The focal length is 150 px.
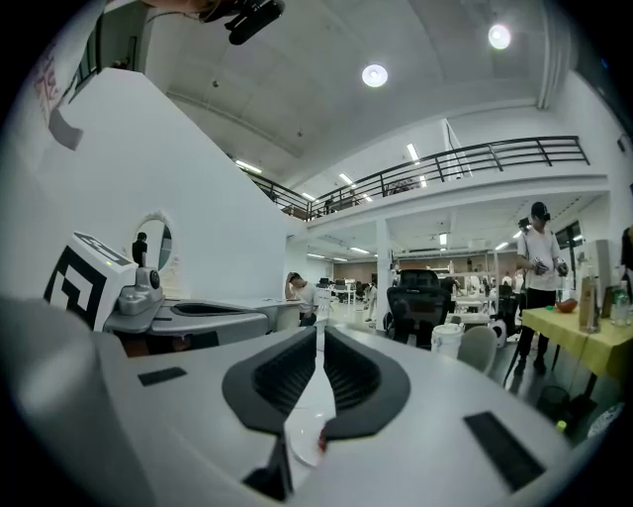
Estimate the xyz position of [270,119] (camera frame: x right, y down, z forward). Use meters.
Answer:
(-1.594, -4.381, 3.754)

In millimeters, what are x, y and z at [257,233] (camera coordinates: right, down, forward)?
(-882, -295, 2027)

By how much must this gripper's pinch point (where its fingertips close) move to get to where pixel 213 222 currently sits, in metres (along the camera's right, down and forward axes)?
(-1.254, -0.427, 1.426)

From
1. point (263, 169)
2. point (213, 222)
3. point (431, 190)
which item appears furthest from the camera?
point (263, 169)

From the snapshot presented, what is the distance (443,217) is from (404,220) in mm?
902

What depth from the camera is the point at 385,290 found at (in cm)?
271.0

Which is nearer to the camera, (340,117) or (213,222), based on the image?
(213,222)

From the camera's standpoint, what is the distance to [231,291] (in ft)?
5.382

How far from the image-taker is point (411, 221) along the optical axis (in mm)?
3017

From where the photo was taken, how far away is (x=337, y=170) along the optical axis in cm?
595.1

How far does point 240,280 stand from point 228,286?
0.571ft

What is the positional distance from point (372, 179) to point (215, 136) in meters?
6.162

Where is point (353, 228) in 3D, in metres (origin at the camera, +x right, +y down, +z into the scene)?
(0.885, -0.664, 3.781)

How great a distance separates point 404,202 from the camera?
2752 millimetres

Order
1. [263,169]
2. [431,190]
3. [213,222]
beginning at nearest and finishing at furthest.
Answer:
1. [213,222]
2. [431,190]
3. [263,169]

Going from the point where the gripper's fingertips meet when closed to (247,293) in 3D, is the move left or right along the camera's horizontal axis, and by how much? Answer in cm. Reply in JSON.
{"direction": "left", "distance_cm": 93.3}

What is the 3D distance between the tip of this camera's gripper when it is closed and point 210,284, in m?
1.824

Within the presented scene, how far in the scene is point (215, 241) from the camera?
154.0 cm

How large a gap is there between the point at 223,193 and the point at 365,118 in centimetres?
436.3

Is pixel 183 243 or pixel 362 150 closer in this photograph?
pixel 183 243

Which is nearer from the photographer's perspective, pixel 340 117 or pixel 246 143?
pixel 340 117

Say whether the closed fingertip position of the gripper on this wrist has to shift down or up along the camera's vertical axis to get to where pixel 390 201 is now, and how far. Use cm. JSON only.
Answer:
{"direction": "up", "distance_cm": 116.5}

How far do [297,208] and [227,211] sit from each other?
354.5 cm

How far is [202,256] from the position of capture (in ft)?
4.593

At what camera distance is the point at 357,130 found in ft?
12.285

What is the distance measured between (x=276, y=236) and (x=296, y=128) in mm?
4308

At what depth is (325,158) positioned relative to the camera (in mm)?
4988
